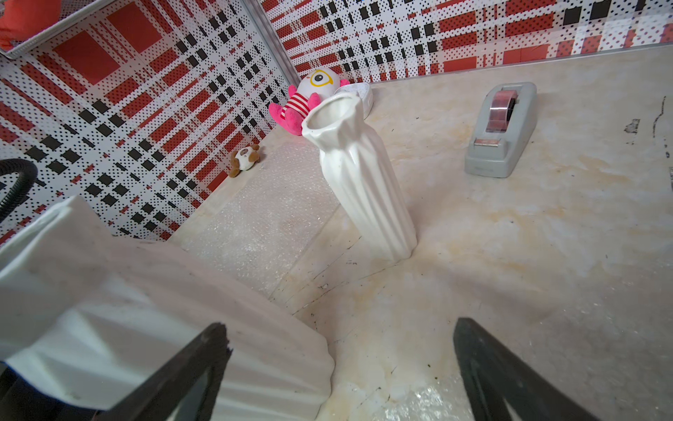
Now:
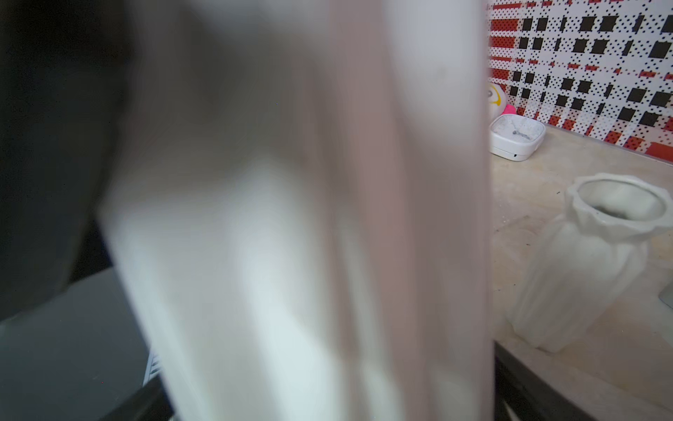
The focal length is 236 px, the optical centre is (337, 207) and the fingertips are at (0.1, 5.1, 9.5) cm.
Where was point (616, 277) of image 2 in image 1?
[360, 172]
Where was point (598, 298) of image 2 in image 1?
[372, 192]
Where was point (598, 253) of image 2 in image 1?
[341, 162]
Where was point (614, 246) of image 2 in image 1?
[345, 149]
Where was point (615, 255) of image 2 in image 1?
[349, 155]
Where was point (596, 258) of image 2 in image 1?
[342, 165]
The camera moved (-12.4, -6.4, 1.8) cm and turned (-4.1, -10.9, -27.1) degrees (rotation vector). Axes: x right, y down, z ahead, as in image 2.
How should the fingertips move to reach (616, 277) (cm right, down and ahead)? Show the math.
Match in image 1: (360, 172)
Lens distortion: small
Corrected for the turn = (360, 172) rotated by (4.1, 10.9, 27.1) degrees = (424, 179)
Disparity in x = 424 - 616 = -192 px
Pixels from centre = 424 - 337 = 87 px
Depth = (focal length × move right - pixels from centre × move ahead) / disparity = (236 × (-12.4) - 87 × 1.8) / (-192) = (-2926.4 - 156.6) / (-192) = -3083 / (-192) = 16.1 cm
Right of the camera ≈ 19.1 cm
Down from the camera ≈ 4.5 cm
Offset = (right, down, depth) - fingertips = (19.1, 4.5, 16.1) - (0.1, 5.1, 9.5) = (19.0, -0.6, 6.6) cm
Is that point where the fingertips would close? no
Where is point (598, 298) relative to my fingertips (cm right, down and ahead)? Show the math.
Match in image 1: (372, 192)
Lens distortion: small
Corrected for the turn = (372, 192) rotated by (4.1, 10.9, 27.1) degrees = (426, 204)
Disparity in x = 426 - 598 = -172 px
Pixels from centre = 426 - 337 = 89 px
Depth = (focal length × move right - pixels from centre × move ahead) / disparity = (236 × (-12.4) - 89 × 1.8) / (-172) = (-2926.4 - 160.2) / (-172) = -3086.6 / (-172) = 17.9 cm
Right of the camera ≈ 19.8 cm
Down from the camera ≈ 6.5 cm
Offset = (right, down, depth) - fingertips = (19.8, 6.5, 17.9) - (0.1, 5.1, 9.5) = (19.7, 1.4, 8.4) cm
Is that point where the fingertips would close? no
